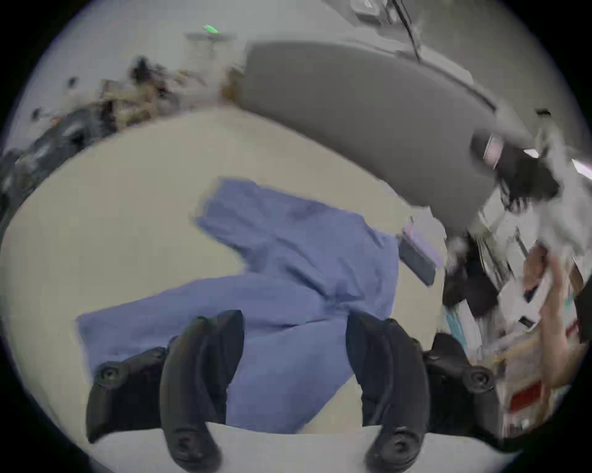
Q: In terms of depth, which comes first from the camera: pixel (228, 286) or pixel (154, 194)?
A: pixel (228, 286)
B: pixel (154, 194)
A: A
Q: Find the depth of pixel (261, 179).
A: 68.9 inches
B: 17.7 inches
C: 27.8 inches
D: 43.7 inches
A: B
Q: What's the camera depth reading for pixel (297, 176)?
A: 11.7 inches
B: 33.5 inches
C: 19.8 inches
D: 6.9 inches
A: C
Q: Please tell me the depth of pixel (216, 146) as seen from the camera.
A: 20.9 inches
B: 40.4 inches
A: A
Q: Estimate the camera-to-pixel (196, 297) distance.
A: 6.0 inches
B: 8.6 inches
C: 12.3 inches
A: B
